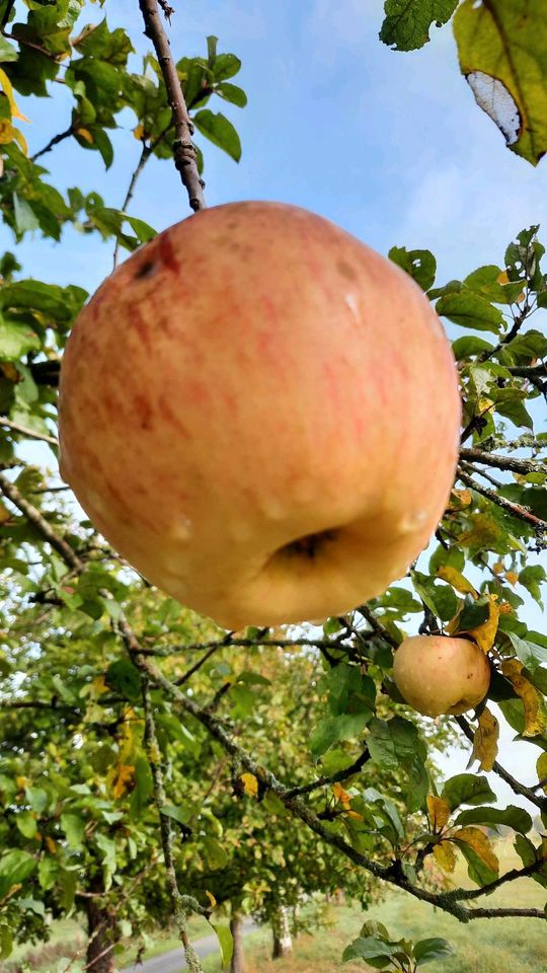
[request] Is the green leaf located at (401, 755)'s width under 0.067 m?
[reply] yep
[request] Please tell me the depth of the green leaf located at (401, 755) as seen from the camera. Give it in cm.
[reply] 68.0 cm
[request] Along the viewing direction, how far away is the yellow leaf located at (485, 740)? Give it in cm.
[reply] 66.0 cm
